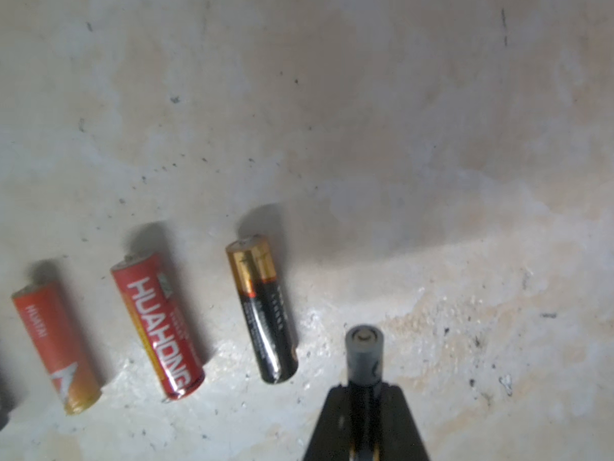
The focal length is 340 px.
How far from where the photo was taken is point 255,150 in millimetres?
117

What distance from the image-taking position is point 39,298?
4.70 inches

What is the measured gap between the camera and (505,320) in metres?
0.138

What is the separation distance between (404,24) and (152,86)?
0.083 m

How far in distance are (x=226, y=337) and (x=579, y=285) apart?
14.7cm

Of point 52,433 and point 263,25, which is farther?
point 52,433

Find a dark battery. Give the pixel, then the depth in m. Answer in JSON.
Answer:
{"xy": [364, 353], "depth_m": 0.081}

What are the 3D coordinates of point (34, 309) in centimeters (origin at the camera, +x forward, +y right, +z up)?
(11.9, -8.4, -2.2)

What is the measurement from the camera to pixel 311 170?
0.392 feet

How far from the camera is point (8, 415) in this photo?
135mm

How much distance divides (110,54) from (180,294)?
7.5cm

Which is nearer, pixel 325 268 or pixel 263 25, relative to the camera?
pixel 263 25

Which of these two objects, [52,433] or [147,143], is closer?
[147,143]

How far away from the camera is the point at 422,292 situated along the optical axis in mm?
133

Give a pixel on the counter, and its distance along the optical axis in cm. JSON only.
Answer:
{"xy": [591, 176], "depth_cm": 12.3}

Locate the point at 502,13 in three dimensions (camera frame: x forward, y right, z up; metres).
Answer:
(0.107, 0.067, 0.070)

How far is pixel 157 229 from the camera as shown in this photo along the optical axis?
0.123 meters

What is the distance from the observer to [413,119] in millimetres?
116

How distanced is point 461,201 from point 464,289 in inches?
1.35
